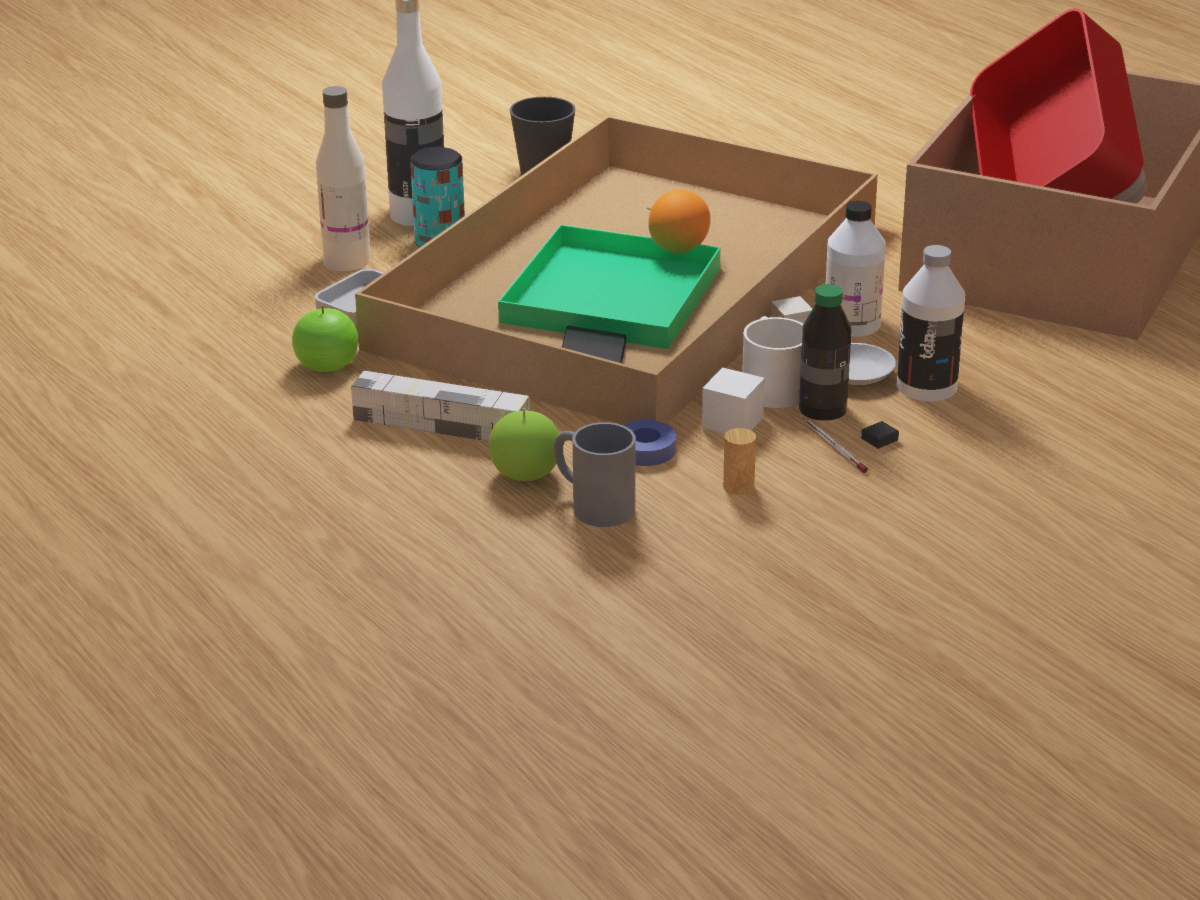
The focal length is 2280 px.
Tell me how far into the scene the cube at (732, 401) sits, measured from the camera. 2.50 m
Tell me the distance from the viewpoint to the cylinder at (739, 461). 2.40 m
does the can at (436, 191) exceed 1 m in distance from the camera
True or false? true
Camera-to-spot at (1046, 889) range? 1.89 m
